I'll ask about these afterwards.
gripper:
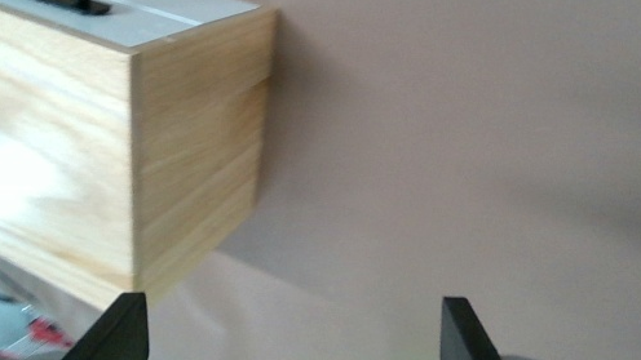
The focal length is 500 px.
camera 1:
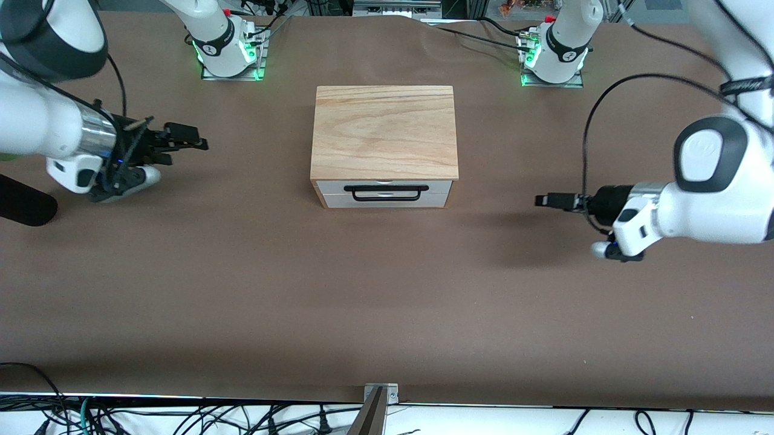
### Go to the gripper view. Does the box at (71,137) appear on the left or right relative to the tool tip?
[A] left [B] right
[A] left

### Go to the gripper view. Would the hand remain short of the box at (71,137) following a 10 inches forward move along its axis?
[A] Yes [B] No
[B] No

